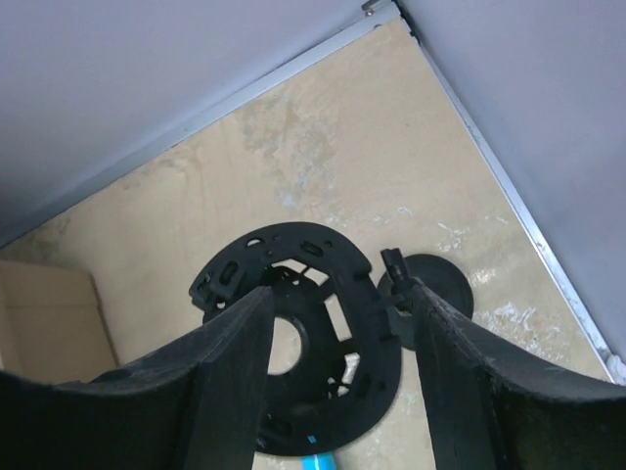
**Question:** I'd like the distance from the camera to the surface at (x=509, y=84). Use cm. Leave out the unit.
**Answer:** 39.6

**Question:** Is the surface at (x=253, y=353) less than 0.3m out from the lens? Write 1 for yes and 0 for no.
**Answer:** 1

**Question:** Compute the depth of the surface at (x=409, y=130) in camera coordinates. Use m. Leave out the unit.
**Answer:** 0.510

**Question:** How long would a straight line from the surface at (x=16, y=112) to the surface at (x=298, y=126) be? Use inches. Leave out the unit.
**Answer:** 12.2

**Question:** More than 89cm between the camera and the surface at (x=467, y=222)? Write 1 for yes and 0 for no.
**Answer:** 0

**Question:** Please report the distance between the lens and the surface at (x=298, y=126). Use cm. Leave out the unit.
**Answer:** 55.2

